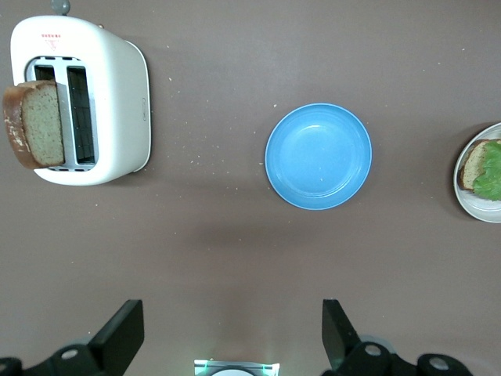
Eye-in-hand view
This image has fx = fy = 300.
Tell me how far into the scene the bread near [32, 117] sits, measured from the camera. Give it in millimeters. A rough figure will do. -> 356
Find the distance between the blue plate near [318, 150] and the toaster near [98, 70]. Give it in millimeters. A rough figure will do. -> 382
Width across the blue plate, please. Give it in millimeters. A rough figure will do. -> 197
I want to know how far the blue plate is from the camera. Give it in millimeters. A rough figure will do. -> 573
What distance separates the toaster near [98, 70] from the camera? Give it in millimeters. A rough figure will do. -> 393
